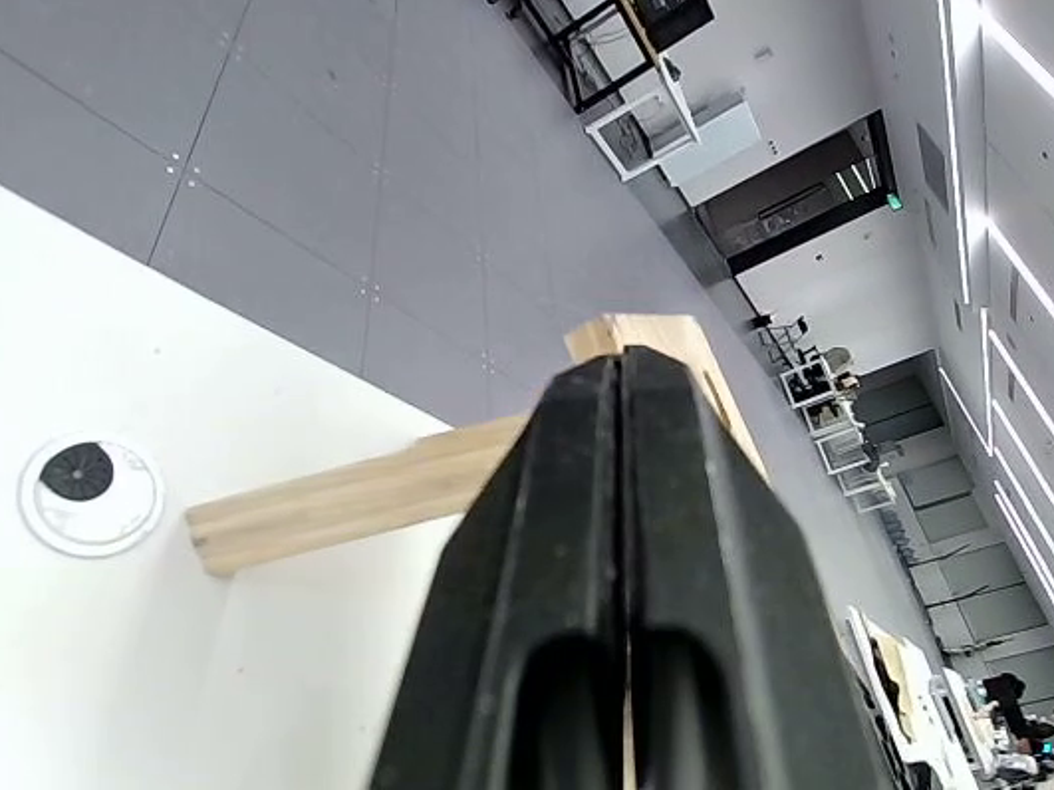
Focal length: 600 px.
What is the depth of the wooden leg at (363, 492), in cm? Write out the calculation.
Real span ≈ 4.1 cm
Edge pixels: (355, 462), (374, 533)
Span in pixels = √((374 − 355)² + (533 − 462)²) = 73 px
Distance = focal length × real span / span in pixels = 600 × 4.1 / 73 = 33.7 cm
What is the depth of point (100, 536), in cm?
28.7
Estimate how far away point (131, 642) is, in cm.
28.1
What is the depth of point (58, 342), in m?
0.30
